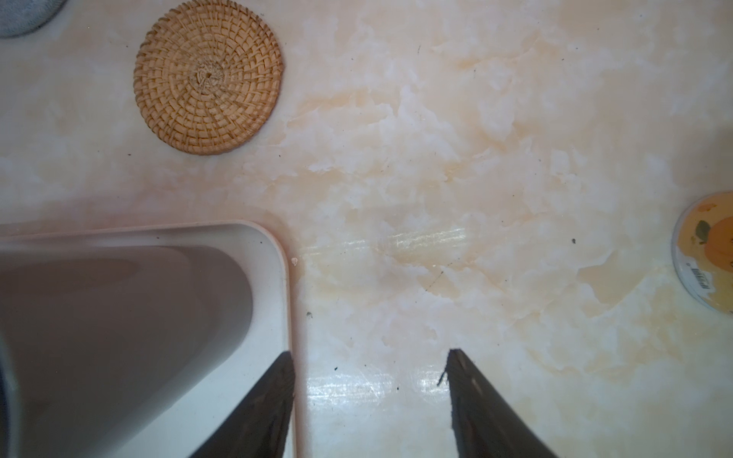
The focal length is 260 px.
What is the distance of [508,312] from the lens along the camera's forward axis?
0.170 metres

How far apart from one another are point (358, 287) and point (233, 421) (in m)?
0.115

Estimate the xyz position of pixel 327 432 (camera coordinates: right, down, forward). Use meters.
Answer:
(-0.028, 0.132, 0.168)

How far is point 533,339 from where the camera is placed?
0.168m

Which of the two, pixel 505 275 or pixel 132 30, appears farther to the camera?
pixel 132 30

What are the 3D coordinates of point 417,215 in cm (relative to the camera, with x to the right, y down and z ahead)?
(3.3, -0.2, 17.6)

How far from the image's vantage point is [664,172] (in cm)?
17.2

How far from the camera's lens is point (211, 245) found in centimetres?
17.6

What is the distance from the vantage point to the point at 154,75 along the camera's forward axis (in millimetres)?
185

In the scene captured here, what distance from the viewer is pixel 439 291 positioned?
0.565 ft

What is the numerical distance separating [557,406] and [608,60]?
22.2 centimetres

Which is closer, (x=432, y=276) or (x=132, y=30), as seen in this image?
(x=432, y=276)

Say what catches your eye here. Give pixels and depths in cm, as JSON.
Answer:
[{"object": "rattan coaster", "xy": [208, 75], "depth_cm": 18.6}]

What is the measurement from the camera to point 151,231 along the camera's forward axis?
0.175m

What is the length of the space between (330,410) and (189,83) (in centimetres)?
23.4

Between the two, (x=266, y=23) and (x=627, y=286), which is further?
(x=266, y=23)

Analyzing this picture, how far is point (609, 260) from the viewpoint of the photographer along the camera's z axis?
0.170 metres

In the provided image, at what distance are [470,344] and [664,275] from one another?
0.436 feet
